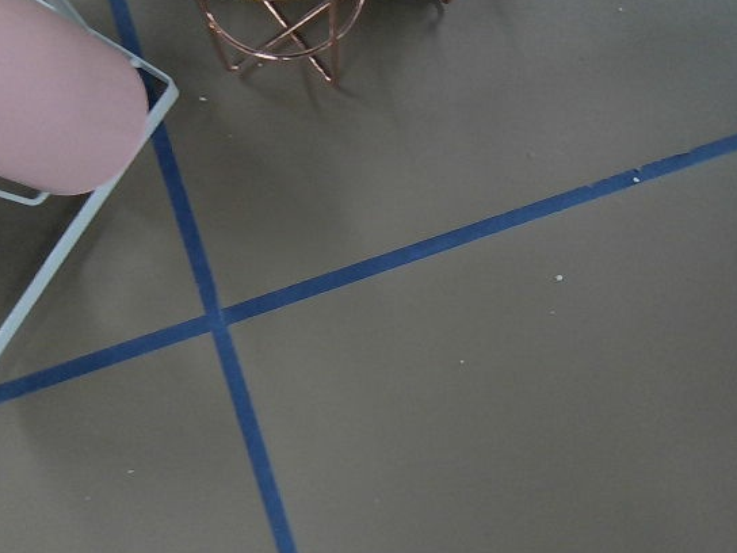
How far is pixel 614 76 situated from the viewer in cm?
37.1

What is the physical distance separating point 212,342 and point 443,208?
0.148 metres

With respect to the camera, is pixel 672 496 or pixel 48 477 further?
pixel 672 496

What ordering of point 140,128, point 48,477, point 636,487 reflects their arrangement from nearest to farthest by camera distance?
point 140,128, point 48,477, point 636,487

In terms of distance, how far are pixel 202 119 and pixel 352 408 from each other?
17.9 cm

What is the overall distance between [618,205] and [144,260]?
269 millimetres

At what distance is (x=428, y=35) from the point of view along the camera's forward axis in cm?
36.4

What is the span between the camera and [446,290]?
0.351 m

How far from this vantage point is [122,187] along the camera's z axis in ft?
1.133

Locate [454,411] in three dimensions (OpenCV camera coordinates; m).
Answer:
(0.047, 0.074, 0.347)

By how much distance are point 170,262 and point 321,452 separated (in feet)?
0.429

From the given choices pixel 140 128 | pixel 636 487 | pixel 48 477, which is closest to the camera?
pixel 140 128

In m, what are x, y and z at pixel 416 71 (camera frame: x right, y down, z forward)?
(0.028, -0.119, 0.362)

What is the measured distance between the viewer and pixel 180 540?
33.2 centimetres

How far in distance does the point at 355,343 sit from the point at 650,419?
0.174 m

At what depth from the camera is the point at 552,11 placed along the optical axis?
37.2 centimetres

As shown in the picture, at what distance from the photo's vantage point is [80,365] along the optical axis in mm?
335

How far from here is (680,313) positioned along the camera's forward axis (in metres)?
0.362

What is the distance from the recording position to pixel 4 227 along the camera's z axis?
1.116 ft

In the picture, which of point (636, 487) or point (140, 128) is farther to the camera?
point (636, 487)

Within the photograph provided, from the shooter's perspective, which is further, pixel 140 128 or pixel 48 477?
pixel 48 477

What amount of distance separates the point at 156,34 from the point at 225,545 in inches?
11.01

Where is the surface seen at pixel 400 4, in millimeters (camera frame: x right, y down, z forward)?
(19, -159, 365)
